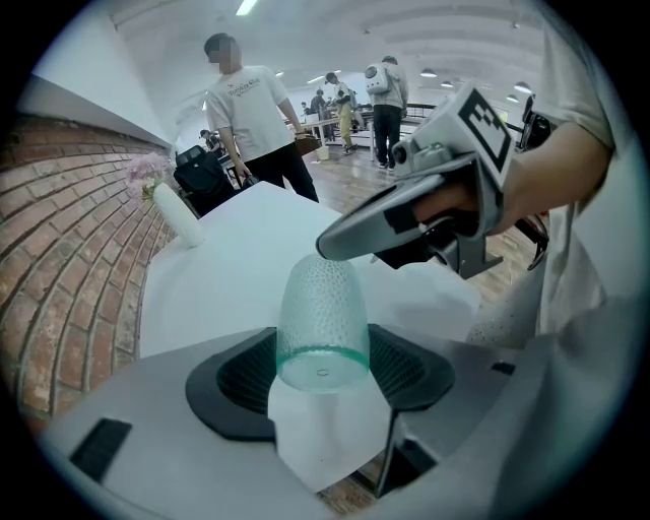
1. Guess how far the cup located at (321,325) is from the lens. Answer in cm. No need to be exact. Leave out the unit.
8
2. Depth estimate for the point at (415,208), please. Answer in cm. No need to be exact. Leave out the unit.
9
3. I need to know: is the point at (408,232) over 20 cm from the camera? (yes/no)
No.
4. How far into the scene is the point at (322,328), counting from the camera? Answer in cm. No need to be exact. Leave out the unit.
8
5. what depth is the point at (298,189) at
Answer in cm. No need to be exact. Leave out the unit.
113
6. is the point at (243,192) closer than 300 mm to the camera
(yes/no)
No.
